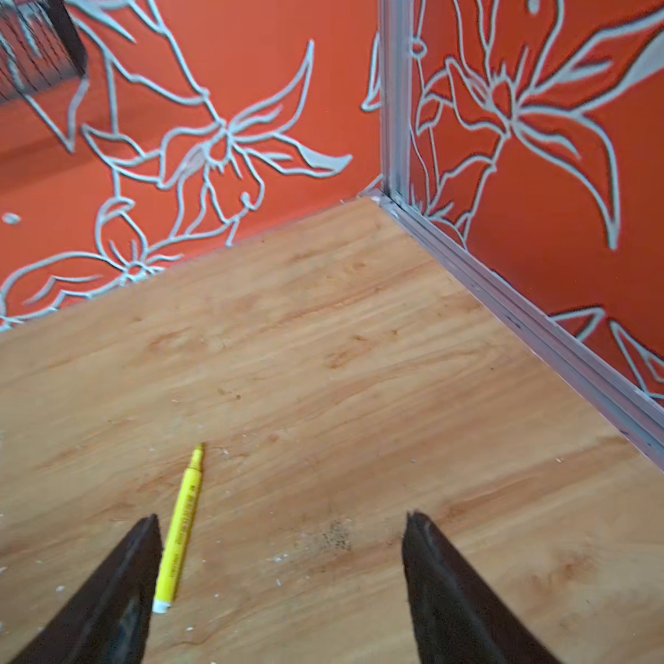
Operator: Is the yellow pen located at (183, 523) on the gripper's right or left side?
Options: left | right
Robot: left
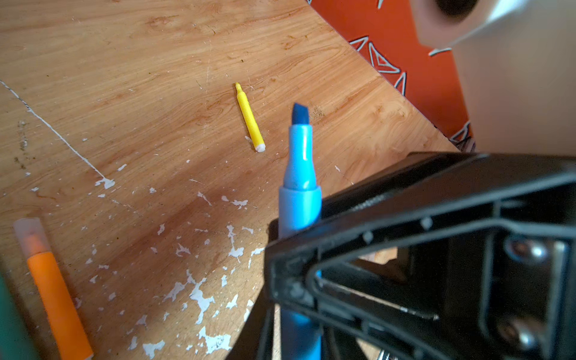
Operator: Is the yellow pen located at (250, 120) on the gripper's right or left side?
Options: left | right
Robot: left
